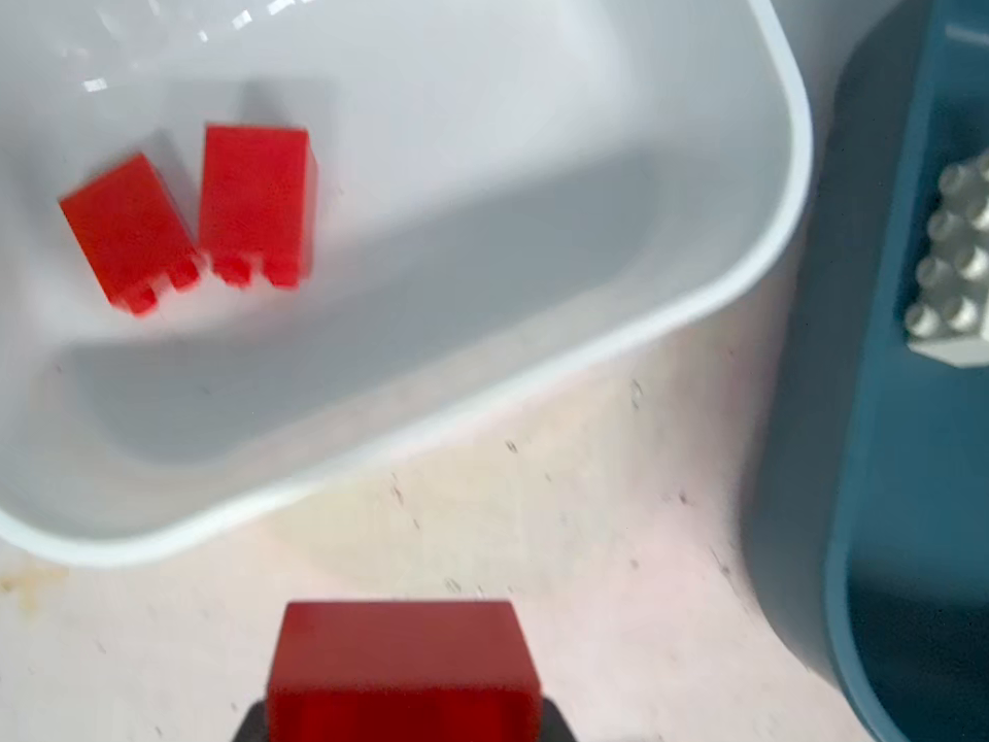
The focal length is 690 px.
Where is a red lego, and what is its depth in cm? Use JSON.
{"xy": [125, 222], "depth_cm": 22.7}
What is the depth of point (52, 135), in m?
0.240
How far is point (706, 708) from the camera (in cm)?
23.4
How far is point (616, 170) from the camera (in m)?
0.249
